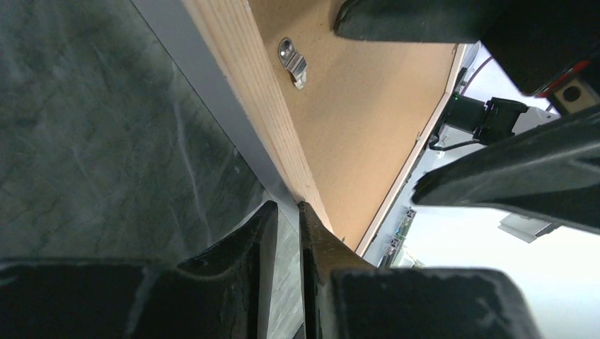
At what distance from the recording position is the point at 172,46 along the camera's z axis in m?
0.075

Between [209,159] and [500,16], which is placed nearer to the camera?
[209,159]

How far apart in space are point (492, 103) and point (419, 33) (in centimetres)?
51.9

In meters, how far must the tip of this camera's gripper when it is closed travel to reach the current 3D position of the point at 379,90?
0.108

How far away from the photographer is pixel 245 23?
0.230 feet

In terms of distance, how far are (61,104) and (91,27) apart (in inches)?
0.69

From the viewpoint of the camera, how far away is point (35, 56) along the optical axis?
57 mm

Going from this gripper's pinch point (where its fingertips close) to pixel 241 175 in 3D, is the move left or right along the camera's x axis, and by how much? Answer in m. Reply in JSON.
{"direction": "left", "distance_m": 0.019}

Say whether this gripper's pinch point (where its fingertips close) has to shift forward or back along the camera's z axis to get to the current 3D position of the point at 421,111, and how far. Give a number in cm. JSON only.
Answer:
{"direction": "forward", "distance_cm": 21.2}

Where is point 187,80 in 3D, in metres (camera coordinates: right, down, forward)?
(-0.032, -0.026, 0.088)

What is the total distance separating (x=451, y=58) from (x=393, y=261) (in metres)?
0.815

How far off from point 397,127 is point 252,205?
199 millimetres

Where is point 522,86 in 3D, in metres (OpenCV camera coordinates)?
(0.096, -0.037, 0.130)

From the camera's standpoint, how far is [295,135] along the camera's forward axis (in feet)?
0.368

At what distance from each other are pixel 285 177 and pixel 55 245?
7.4 cm

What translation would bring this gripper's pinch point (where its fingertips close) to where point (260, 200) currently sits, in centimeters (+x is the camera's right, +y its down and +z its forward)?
(-1.3, -0.3, 0.4)

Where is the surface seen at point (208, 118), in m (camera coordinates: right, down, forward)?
(-0.030, -0.018, 0.101)

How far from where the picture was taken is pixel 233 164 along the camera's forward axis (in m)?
0.123

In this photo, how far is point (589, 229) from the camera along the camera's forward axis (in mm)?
95

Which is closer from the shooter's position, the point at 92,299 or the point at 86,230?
the point at 92,299

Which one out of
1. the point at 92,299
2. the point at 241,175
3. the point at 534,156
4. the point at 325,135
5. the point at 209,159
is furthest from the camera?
the point at 325,135

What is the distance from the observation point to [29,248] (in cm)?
7.1

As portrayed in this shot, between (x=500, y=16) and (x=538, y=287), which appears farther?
(x=538, y=287)

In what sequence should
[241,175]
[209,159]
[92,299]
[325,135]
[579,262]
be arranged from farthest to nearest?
1. [579,262]
2. [325,135]
3. [241,175]
4. [209,159]
5. [92,299]

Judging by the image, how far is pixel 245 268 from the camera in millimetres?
72

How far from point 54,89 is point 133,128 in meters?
0.020

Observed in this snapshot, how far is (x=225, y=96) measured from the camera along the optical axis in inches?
3.25
